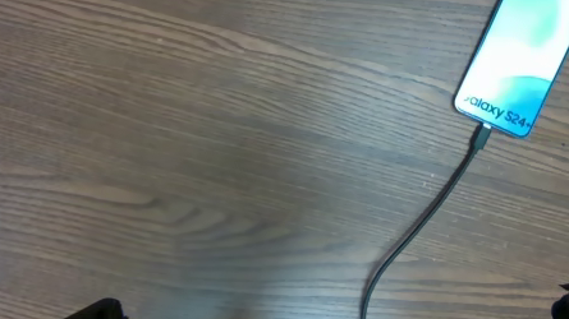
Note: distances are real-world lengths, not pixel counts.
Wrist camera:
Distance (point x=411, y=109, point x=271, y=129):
12.7 centimeters.
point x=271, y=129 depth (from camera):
37.9 centimeters.
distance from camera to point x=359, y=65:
37.0 centimeters.
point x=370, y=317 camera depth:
38.4 centimeters.
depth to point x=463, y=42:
36.2 centimeters.
